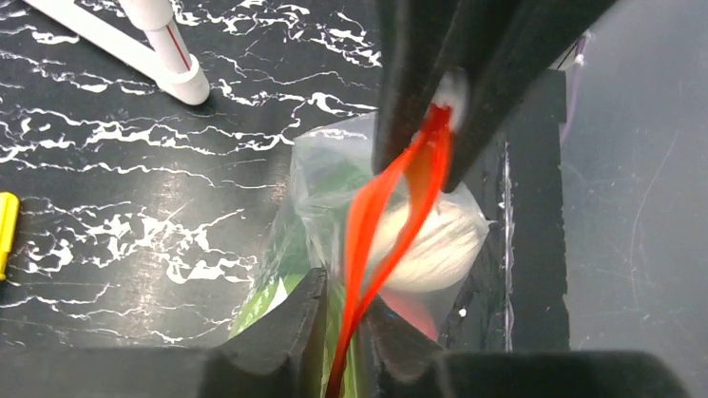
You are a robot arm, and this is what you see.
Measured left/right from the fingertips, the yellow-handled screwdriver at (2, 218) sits 12.3 inches left.
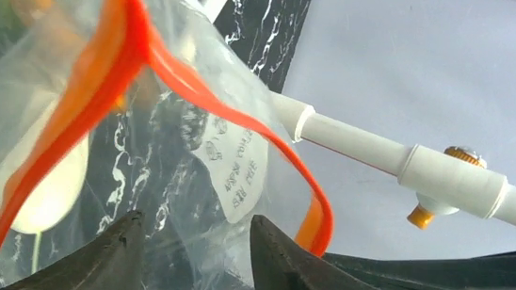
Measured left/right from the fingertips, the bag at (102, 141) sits 3.9 inches left.
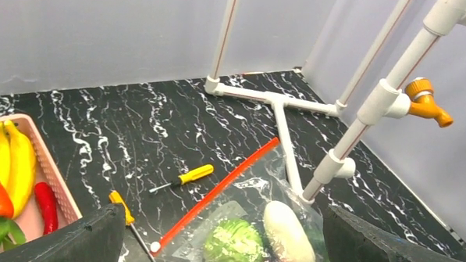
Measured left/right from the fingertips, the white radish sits 3.8 inches right.
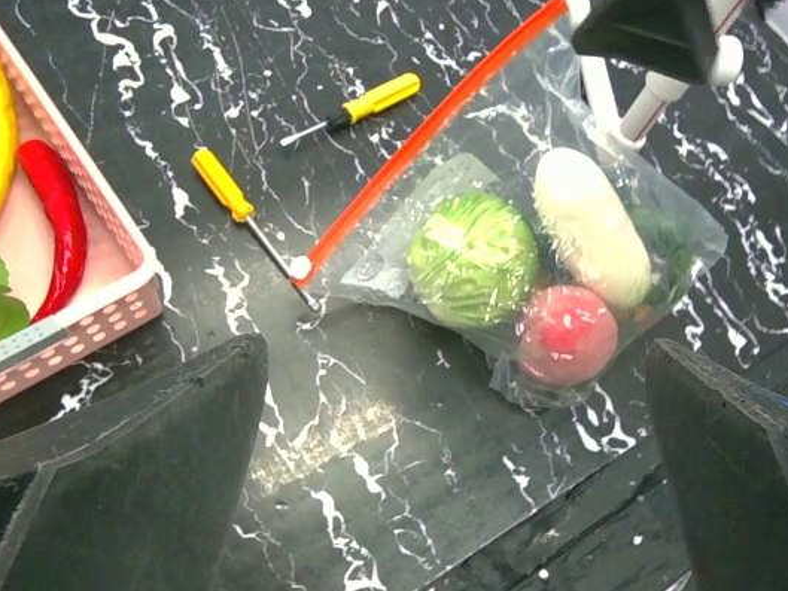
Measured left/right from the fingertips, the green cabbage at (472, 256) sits 0.3 inches right.
